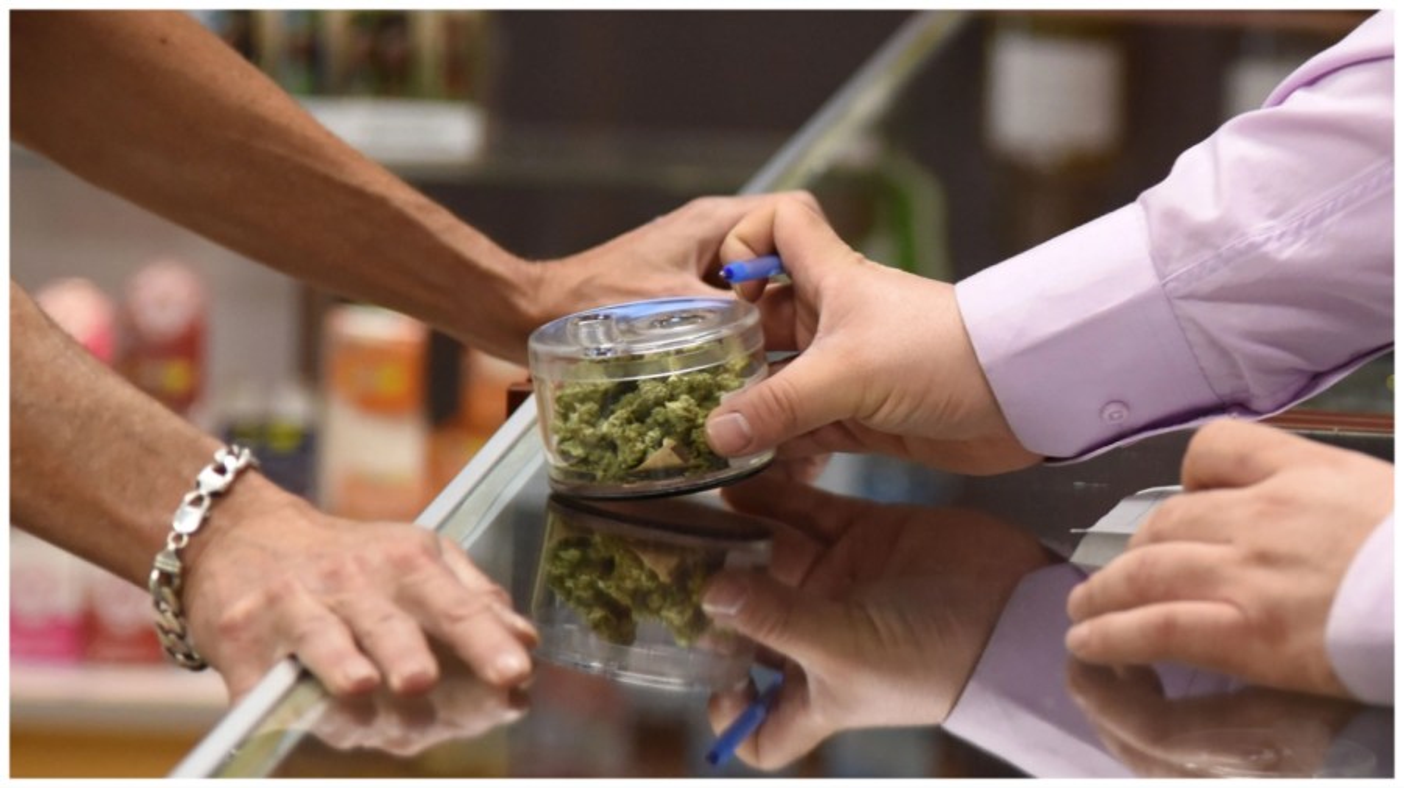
Q: So how long's the clear jar lid at pixel 646,334, in feet? Number only.
A: 0.3
Q: How wide does the hand have to open to take the shirt cuff at pixel 1084,340, in feet? Number only.
A: 0.3
Q: How much jaw opening does the glass jar at pixel 643,395 require, in feet? Number only.
A: 0.3
Q: What depth does the camera see the shirt sleeve at pixel 1209,275 at, in feet? Number only.
A: 4.3
